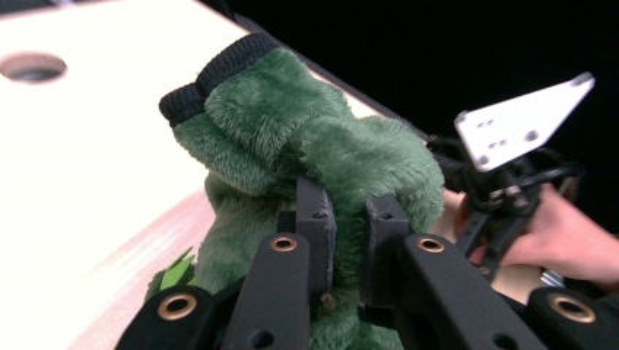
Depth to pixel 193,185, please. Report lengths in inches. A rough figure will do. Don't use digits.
eleven inches
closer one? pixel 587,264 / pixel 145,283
pixel 145,283
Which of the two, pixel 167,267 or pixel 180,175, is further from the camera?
pixel 180,175
